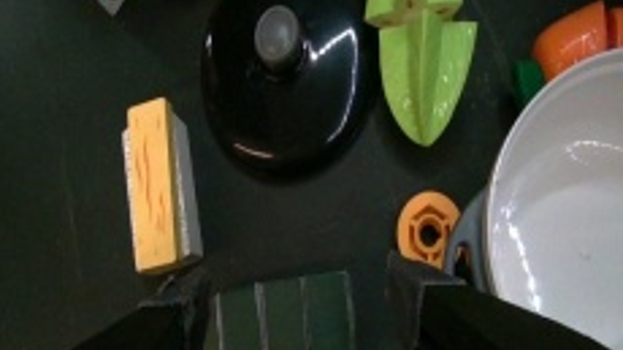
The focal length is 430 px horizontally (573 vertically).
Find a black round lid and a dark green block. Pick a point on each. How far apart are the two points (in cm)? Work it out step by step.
Black round lid: at (288, 58), depth ≈ 24.9 cm
Dark green block: at (283, 302), depth ≈ 22.4 cm
Gap across the image ≈ 10.4 cm
Depth gap = 24.9 - 22.4 = 2.5 cm
Distance = √(gap across the image² + depth gap²) = √(10.4² + 2.5²) = 10.7 cm
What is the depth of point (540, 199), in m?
0.23
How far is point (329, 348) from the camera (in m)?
0.22
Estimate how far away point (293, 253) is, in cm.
26.5
